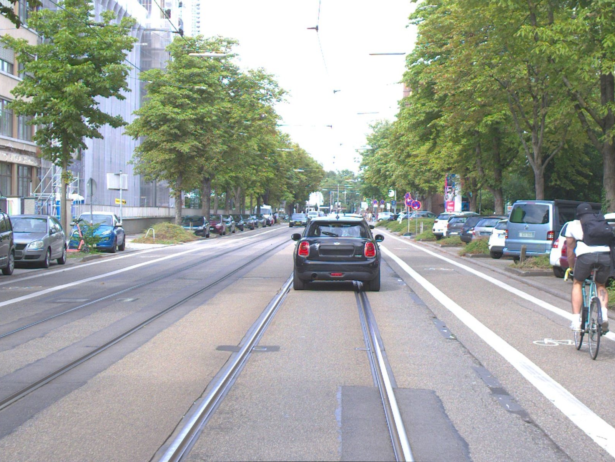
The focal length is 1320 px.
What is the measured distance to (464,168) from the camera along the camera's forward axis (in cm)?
7739

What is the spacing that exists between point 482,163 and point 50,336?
49.6 m

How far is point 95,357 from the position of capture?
13.9 metres

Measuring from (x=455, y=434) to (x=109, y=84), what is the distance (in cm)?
3399

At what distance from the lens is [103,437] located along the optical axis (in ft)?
28.8

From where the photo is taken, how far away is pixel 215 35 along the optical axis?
75127mm

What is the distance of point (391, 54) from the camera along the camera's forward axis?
60832 mm

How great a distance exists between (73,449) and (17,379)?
3615 millimetres

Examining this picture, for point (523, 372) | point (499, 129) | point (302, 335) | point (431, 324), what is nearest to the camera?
point (523, 372)

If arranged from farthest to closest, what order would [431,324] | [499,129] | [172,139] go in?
[172,139] → [499,129] → [431,324]

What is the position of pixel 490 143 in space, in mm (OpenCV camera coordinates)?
(8880, -4248, 63969)

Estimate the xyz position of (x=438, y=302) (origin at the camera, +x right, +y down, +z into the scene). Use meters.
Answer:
(2.21, 1.21, 22.29)

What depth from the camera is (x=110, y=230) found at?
48.1 m

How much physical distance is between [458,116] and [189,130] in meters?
18.4

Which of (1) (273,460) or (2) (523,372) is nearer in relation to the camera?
(1) (273,460)

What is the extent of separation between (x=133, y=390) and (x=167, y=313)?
8.36 meters

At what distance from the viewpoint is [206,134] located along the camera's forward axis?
240ft

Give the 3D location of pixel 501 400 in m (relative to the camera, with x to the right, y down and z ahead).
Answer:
(1.64, 1.43, 11.17)

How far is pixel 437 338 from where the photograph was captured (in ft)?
53.7

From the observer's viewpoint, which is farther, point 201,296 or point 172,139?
point 172,139

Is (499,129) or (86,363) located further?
(499,129)

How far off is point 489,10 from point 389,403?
31.5 metres

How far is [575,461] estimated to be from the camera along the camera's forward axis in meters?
8.45
